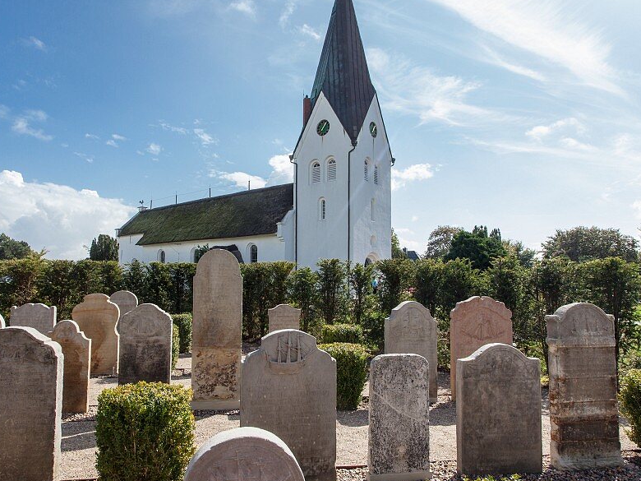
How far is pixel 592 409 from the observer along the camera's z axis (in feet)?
20.1

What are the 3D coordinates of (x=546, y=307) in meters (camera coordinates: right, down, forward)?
(5.82, 1.73, 12.32)

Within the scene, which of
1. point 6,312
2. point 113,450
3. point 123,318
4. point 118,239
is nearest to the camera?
point 113,450

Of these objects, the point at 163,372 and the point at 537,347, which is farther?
the point at 537,347

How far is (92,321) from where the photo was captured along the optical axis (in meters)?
11.0

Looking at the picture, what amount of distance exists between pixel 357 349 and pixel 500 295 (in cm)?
544

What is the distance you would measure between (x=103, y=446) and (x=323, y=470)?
239cm

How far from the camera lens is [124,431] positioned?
434cm

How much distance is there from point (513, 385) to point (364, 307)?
36.9 feet

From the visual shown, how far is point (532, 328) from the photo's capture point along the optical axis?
40.5 feet

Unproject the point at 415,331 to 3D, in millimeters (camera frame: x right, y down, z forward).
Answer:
(1805, 1763, 8961)

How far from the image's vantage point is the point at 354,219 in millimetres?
28485

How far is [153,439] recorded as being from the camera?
4386 mm

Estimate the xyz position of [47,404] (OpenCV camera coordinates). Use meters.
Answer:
(-2.80, 1.68, 4.44)

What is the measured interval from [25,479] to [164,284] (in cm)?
1412

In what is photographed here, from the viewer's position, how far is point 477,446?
17.9 feet

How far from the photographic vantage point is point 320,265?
17.7m

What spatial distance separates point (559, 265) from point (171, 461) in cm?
1087

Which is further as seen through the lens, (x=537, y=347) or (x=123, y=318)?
(x=537, y=347)

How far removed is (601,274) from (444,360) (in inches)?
171

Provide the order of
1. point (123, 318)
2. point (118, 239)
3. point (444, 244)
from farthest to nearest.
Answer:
point (444, 244)
point (118, 239)
point (123, 318)

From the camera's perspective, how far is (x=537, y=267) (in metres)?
12.4
